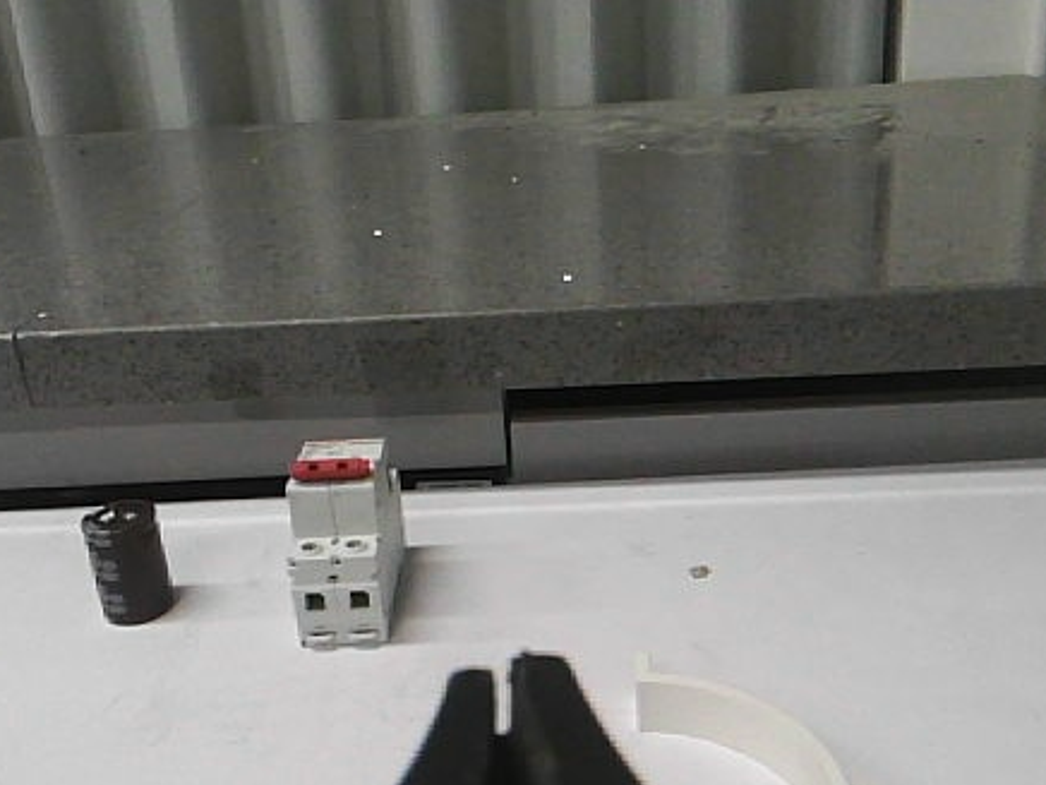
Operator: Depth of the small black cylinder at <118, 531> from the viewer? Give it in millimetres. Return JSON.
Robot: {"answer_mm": 485}
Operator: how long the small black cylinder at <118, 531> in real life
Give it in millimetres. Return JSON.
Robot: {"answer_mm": 52}
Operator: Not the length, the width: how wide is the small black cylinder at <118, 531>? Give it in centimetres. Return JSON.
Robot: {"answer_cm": 2.8}
